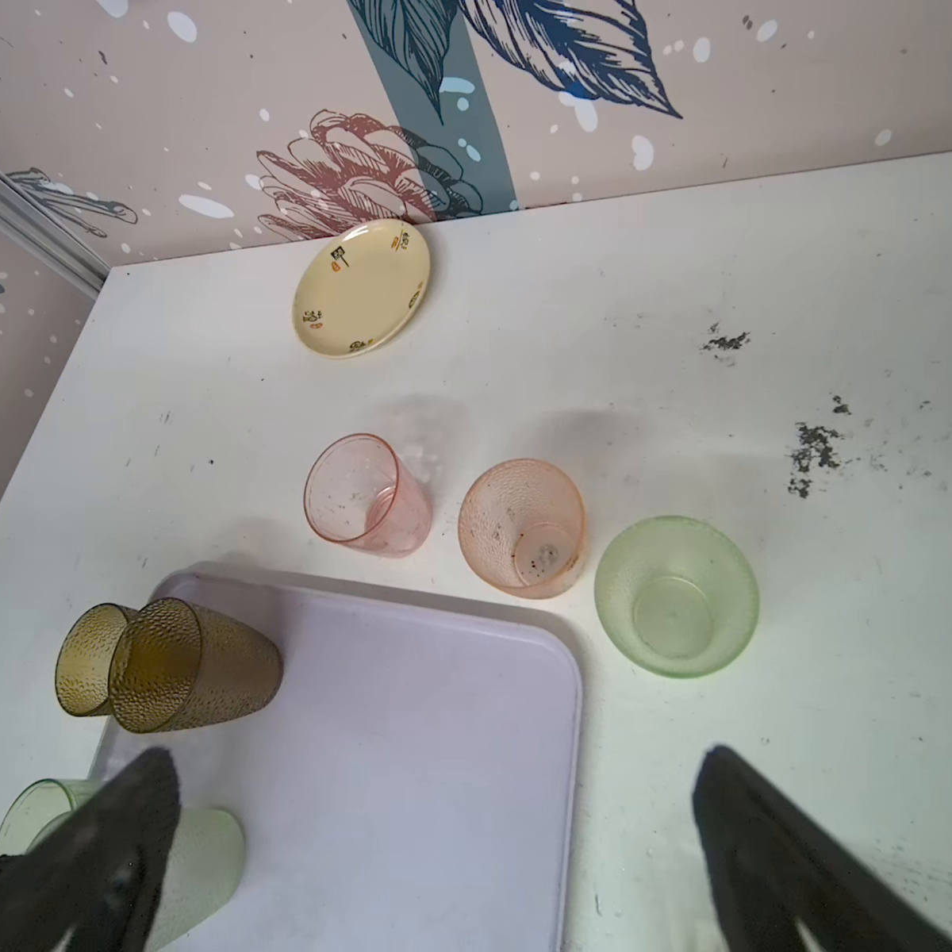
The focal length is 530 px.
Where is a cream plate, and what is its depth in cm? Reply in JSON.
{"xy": [363, 282], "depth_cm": 53.7}
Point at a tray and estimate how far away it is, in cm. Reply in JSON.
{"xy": [395, 781], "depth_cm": 35.2}
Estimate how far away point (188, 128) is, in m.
0.54
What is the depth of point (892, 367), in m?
0.33
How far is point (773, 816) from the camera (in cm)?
7.6
